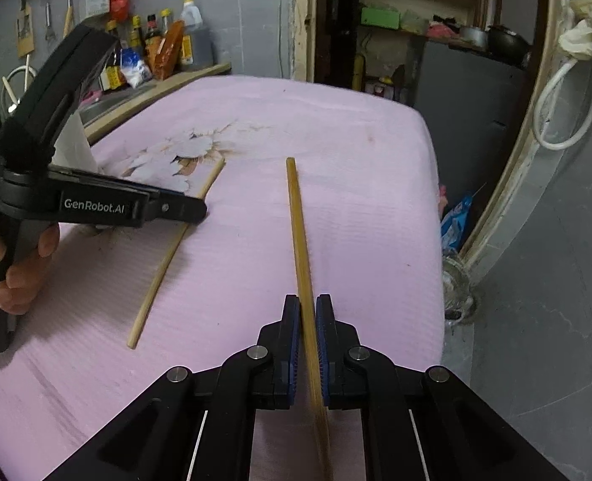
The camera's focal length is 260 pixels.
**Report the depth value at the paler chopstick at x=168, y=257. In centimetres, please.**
16.0

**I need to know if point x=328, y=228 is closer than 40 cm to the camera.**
Yes.

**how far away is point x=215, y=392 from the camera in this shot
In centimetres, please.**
6.0

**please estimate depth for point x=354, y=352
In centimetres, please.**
7.8

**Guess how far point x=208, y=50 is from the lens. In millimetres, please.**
595

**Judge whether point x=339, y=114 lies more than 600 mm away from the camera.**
No.

